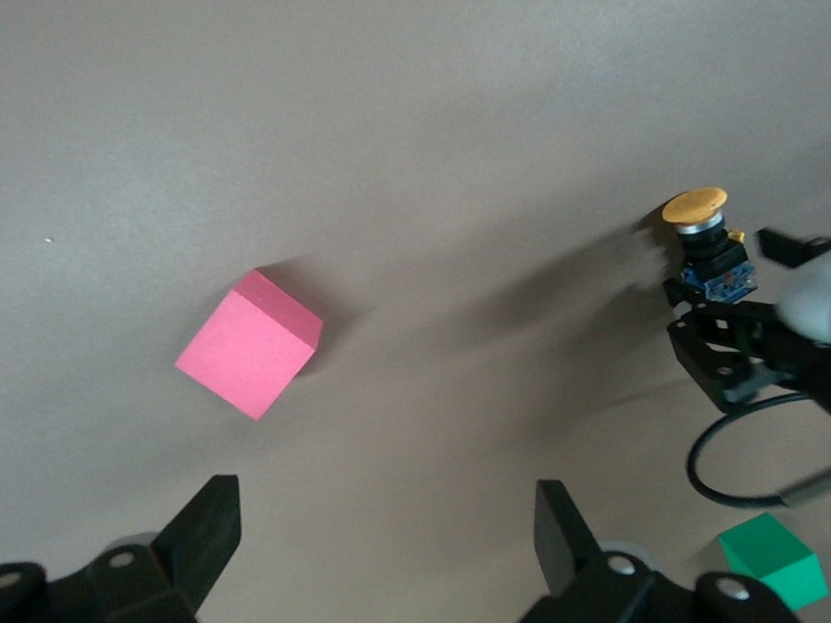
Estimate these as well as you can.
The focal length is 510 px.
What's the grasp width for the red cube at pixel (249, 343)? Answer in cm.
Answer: 5.9 cm.
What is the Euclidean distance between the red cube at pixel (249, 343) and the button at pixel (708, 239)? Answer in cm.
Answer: 29.9 cm.
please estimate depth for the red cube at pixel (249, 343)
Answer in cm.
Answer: 29.3 cm.
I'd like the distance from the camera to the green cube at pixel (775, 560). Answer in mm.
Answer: 405 mm.
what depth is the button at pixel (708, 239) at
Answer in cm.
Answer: 32.9 cm.
